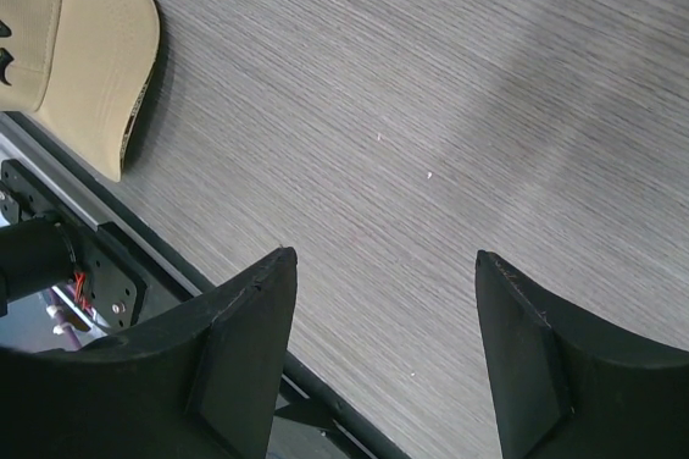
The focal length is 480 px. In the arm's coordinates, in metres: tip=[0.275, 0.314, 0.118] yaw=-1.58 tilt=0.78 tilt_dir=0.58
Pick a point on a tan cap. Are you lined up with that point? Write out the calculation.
Tan cap: pixel (79, 22)
Where the gripper would land if lowered straight down: (486, 197)
Gap right in the image ≈ -0.271 m
Gap up in the image ≈ 0.093 m
Image right, in the arm's axes = (cos(yaw), sin(yaw)) = (cos(-1.58), sin(-1.58)) = (-0.009, -1.000)
Image up, in the arm's axes = (-sin(yaw), cos(yaw)) = (1.000, -0.009)
Move = gap right × image right + gap up × image up = -0.271 × (-0.009, -1.000) + 0.093 × (1.000, -0.009) = (0.095, 0.270) m
Target = tip + move = (0.275, 0.314) + (0.095, 0.270) = (0.370, 0.584) m
Length of the move = √(0.095² + 0.270²) = 0.286 m
Lined up (within 0.02 m)? 0.286 ≥ 0.02, so no
